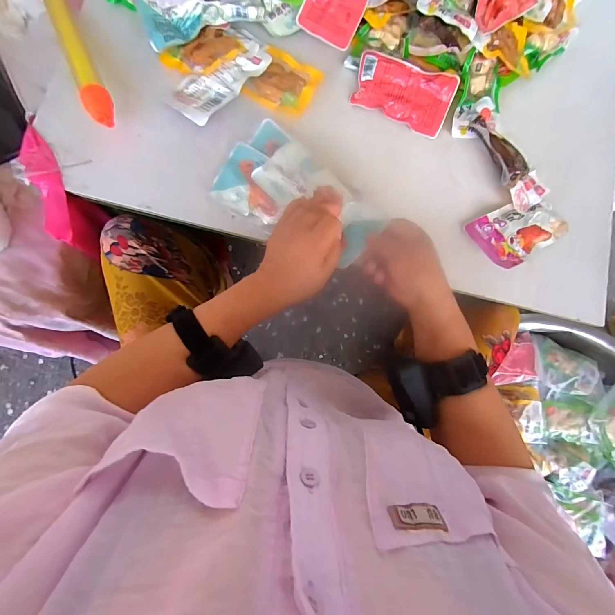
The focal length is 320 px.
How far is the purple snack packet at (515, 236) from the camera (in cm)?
42.9
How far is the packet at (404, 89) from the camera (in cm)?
44.1
